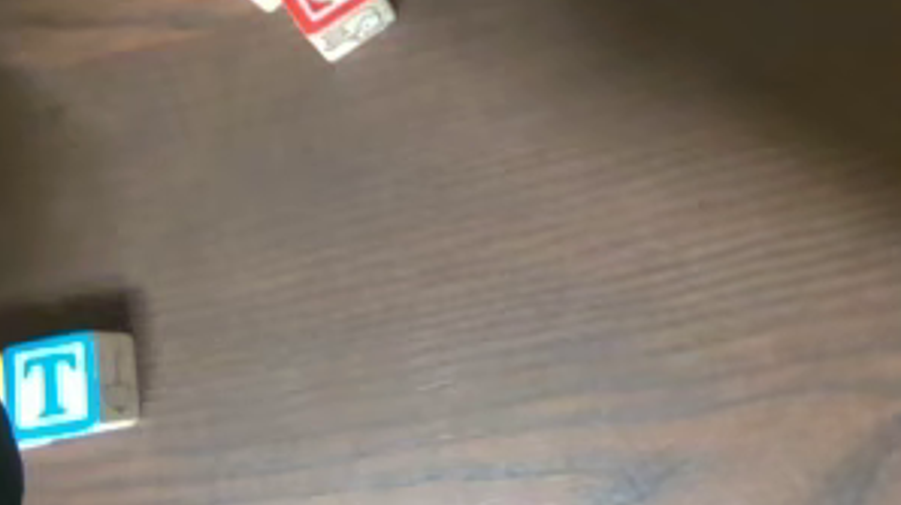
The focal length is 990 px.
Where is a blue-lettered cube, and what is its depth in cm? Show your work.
Location: (71, 370)
Opposite edges: (62, 337), (83, 435)
Apparent size = √((83 − 62)² + (435 − 337)²) = 100 px
Actual size ≈ 3.1 cm
Depth = focal length × actual size / apparent size = 990 × 3.1 / 100 = 30.7 cm
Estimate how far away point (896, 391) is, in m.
0.310
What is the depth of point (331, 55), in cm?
35.1
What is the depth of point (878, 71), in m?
0.337
